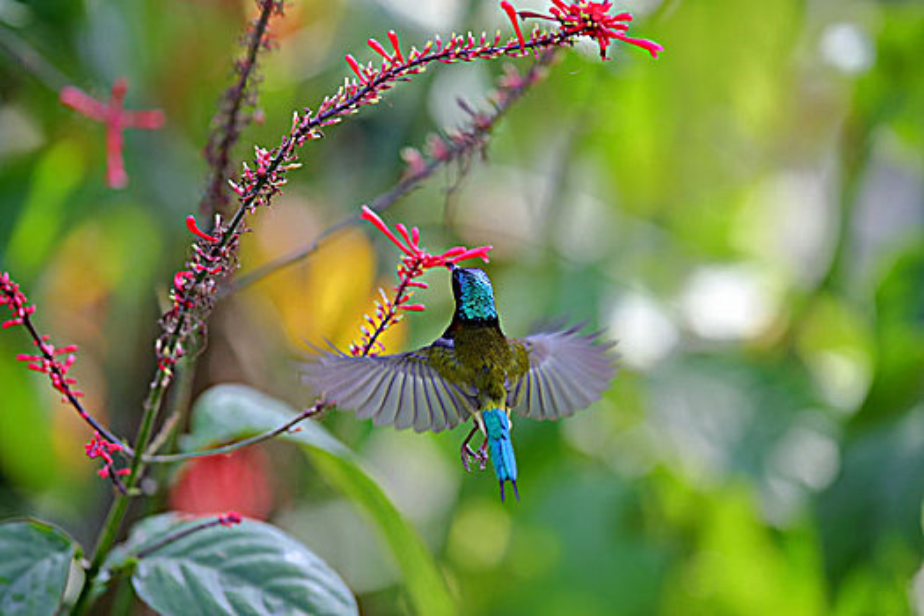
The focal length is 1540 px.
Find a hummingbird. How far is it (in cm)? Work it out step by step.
Position in the image: (470, 377)
Edge pixels: (308, 384), (615, 370)
Apparent size = sqrt((615 - 308)**2 + (384 - 370)**2) = 307 px
True size ~ 13.2 cm
Depth = focal length * true size / apparent size = 1540 * 13.2 / 307 = 66.2 cm
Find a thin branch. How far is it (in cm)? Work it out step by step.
Position in the image: (419, 169)
Edge pixels: (219, 296), (557, 53)
Apparent size = sqrt((557 - 219)**2 + (296 - 53)**2) = 416 px
True size ~ 18.8 cm
Depth = focal length * true size / apparent size = 1540 * 18.8 / 416 = 69.6 cm
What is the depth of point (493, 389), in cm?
66.1
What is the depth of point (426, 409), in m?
0.64
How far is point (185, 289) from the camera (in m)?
0.60
